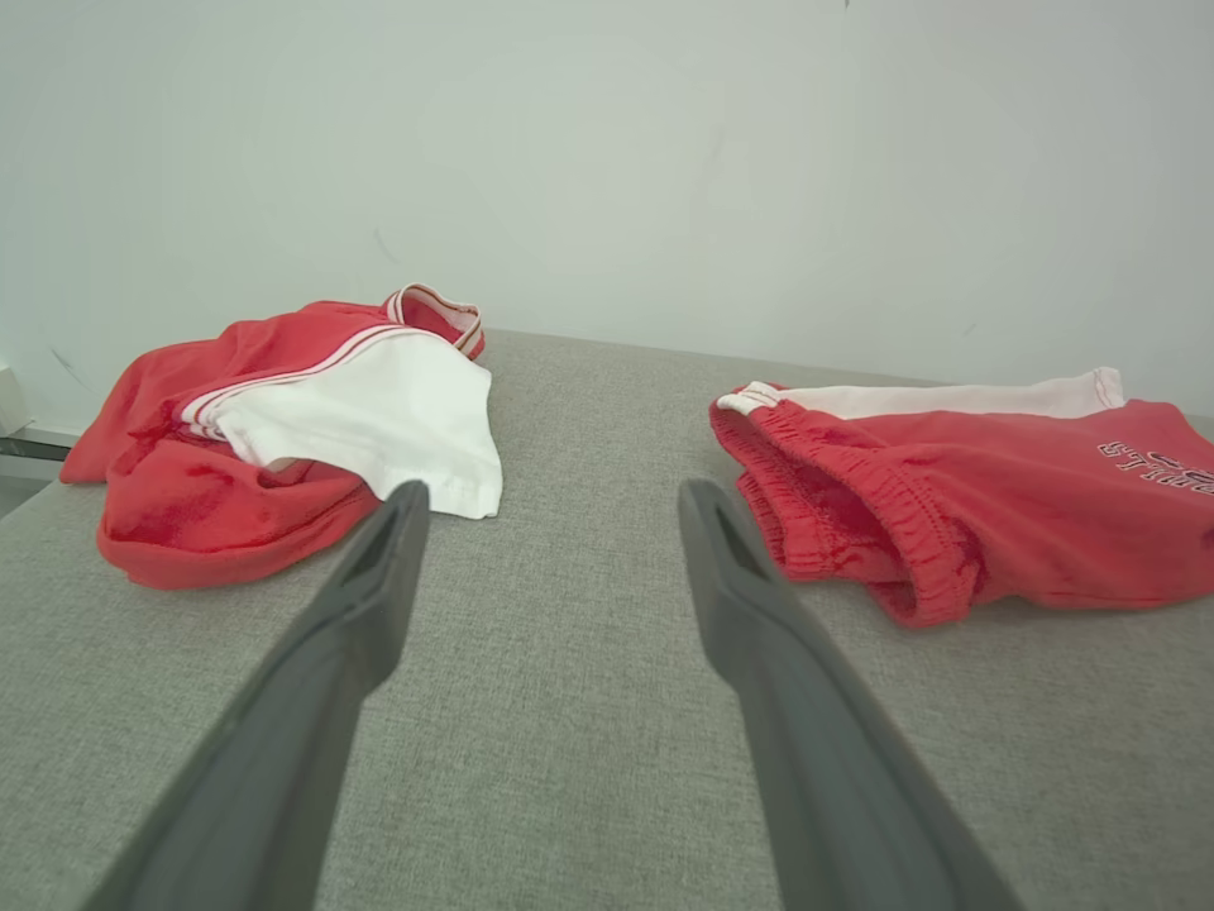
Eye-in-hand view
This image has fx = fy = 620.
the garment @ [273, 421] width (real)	16.4 cm
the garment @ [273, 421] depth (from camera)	25.1 cm
